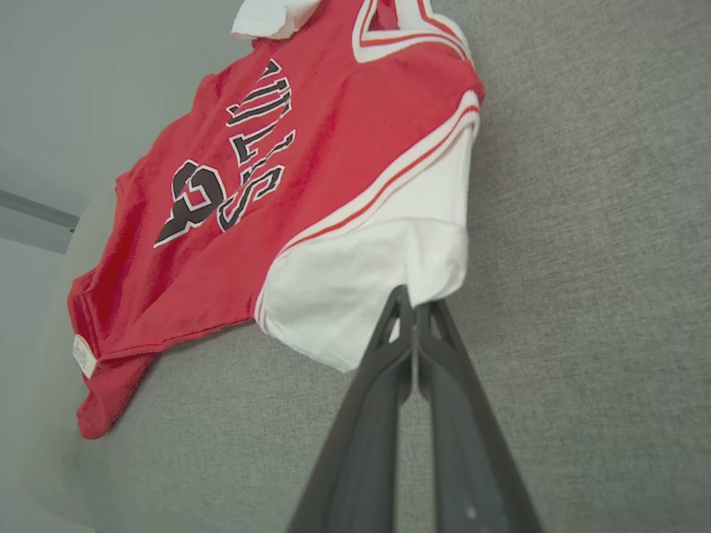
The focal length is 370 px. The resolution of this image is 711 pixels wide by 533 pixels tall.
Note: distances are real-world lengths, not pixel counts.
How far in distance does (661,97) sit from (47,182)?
1.403 meters

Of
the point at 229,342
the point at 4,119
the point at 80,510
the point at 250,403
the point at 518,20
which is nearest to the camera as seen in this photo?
the point at 518,20

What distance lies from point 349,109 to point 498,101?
8.8 cm

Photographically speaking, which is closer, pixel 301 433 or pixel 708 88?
pixel 708 88

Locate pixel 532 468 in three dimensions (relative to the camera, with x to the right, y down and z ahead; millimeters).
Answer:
(63, 72, 123)

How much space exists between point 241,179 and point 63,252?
100.2 centimetres

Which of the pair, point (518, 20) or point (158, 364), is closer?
point (518, 20)

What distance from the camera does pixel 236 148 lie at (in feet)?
0.986

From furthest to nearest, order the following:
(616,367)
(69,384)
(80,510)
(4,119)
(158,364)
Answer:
(4,119), (69,384), (80,510), (158,364), (616,367)

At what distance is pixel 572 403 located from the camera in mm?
119

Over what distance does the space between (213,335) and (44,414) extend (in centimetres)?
34.2

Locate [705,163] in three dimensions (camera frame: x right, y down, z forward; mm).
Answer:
(119, -35, 108)

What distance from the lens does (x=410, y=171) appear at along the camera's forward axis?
0.149 meters

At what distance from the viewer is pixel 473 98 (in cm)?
14.6

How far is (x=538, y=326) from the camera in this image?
131mm

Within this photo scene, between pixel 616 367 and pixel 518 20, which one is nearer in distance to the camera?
pixel 616 367

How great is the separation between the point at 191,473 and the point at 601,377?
0.819 ft

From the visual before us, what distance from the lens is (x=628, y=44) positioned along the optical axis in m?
0.135

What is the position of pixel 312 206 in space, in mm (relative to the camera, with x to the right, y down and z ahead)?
(-24, -34, 212)

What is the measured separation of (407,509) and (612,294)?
118mm

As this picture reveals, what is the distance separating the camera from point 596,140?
133 mm

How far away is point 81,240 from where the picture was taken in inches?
21.06

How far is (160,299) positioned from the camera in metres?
0.287
